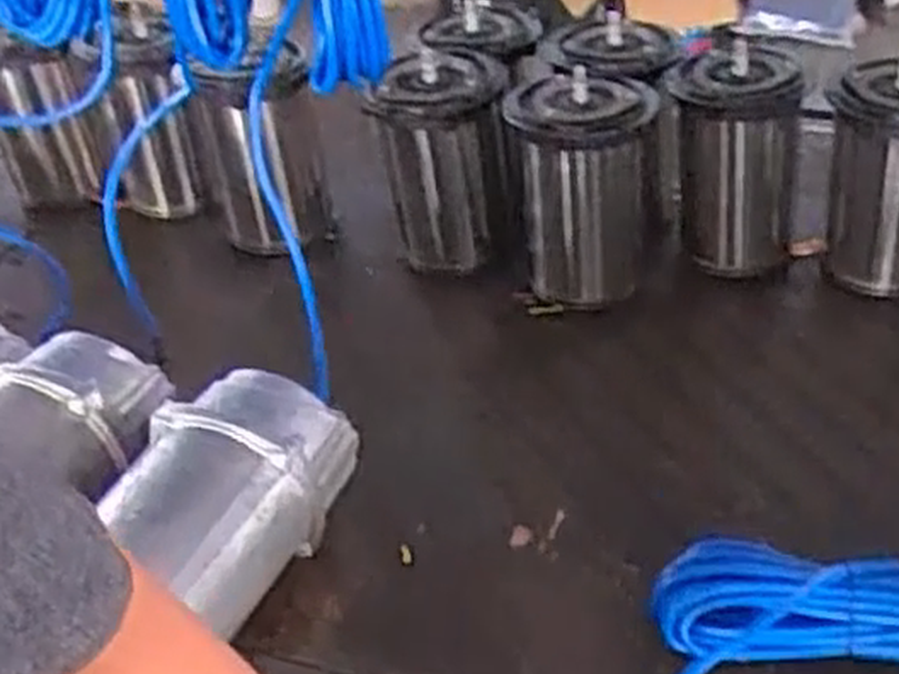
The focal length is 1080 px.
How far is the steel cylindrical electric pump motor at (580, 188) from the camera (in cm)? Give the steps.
Edges: (580, 67), (580, 310)
True size ≈ 24.1 cm
Size in pixels = 310 - 67 = 243 px
Distance from the camera = focal length × true size / size in pixels = 1080 × 24.1 / 243 = 107.1 cm
